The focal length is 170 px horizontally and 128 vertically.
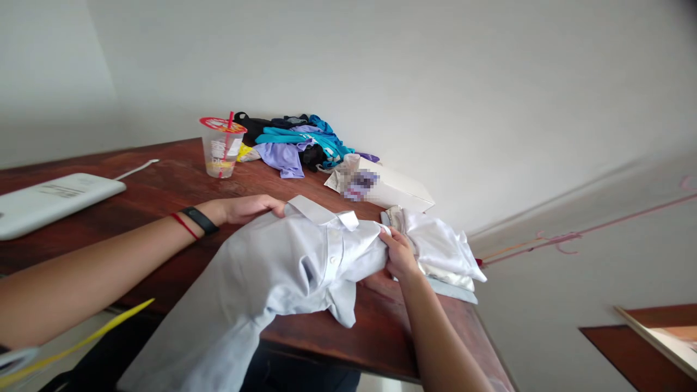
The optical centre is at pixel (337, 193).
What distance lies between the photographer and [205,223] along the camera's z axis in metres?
0.260

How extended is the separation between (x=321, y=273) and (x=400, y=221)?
411 millimetres

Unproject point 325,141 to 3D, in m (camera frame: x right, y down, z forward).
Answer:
(-0.055, -0.302, 0.742)

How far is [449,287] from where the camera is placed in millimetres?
438

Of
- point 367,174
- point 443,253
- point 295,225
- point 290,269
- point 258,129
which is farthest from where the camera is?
point 258,129

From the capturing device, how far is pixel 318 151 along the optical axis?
0.682m

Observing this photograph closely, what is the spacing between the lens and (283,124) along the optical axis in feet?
2.434

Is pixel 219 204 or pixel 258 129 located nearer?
pixel 219 204

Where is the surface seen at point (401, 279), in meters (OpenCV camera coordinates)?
(0.126, 0.221, 0.329)

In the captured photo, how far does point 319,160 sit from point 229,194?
0.381 meters

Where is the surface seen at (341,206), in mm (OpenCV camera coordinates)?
(15, 56, 576)

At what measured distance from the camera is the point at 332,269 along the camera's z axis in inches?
9.43

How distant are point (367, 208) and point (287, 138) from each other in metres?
0.470

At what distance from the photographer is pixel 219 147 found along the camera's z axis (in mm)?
374

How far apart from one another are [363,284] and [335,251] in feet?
0.613

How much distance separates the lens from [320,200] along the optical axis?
21.62 inches

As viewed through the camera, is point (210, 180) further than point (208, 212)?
Yes

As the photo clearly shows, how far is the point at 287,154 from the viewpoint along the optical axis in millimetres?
614

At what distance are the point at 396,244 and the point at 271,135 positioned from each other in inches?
25.27

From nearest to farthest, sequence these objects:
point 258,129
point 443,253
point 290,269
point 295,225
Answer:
point 290,269 < point 295,225 < point 443,253 < point 258,129

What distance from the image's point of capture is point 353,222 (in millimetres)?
334

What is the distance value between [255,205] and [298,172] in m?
0.369

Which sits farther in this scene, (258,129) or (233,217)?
(258,129)
